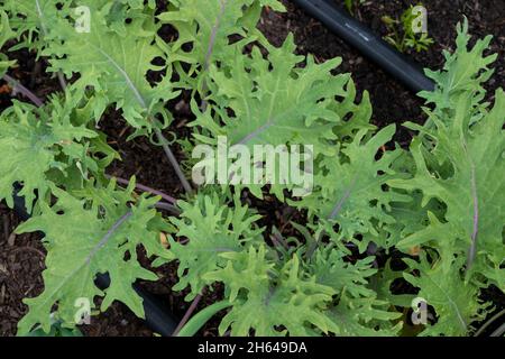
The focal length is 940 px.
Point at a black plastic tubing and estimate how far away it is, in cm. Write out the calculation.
Location: (102, 282)
Edge pixels: (14, 201), (174, 329)
Size in the image = √((174 − 14)² + (329 − 201)²) = 205 px
Actual size ≈ 19.0 cm
Distance = focal length × actual size / size in the image = 940 × 19.0 / 205 = 87.1 cm
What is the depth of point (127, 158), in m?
0.932
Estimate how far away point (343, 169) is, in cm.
74.9
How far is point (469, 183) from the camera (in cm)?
71.2
